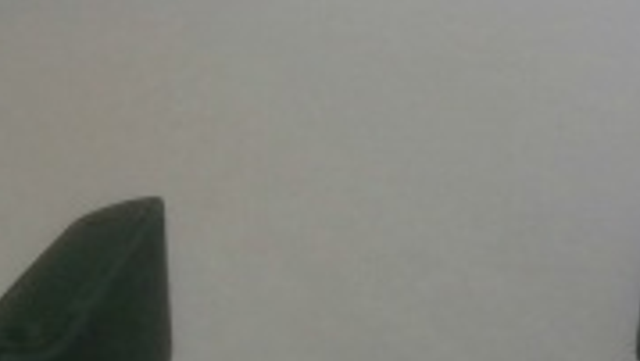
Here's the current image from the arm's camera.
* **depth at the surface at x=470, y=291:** 20.1 centimetres
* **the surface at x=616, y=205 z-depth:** 21.8 centimetres
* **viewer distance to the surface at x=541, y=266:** 20.6 centimetres
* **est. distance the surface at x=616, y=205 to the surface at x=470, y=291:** 5.3 centimetres
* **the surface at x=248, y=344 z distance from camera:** 19.4 centimetres
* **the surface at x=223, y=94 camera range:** 25.6 centimetres
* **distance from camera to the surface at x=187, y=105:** 25.3 centimetres
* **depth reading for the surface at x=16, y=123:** 25.0 centimetres
